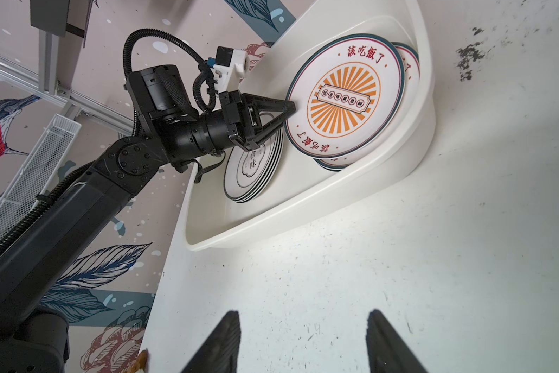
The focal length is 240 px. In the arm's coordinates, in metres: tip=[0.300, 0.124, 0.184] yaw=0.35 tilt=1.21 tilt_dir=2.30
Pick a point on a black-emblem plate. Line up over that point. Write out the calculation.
Black-emblem plate: at (249, 168)
Spot straight below the gripper: (443, 336)
Error right in the picture: about -0.270 m
Error up in the picture: about 0.283 m
Picture right, in the arm's axes = (cos(yaw), sin(yaw)) = (cos(0.35), sin(0.35)) = (0.939, 0.343)
Picture up, in the arm's axes = (-sin(yaw), cos(yaw)) = (-0.343, 0.939)
Move = error right * picture right + error up * picture up = -0.270 * (0.939, 0.343) + 0.283 * (-0.343, 0.939) = (-0.351, 0.173) m
New position = tip + move = (0.300, 0.124) + (-0.351, 0.173) = (-0.051, 0.297) m
Length of the move = sqrt((-0.351)^2 + 0.173^2) = 0.391 m
Already lined up (within 0.02 m)? 0.391 >= 0.02, so no
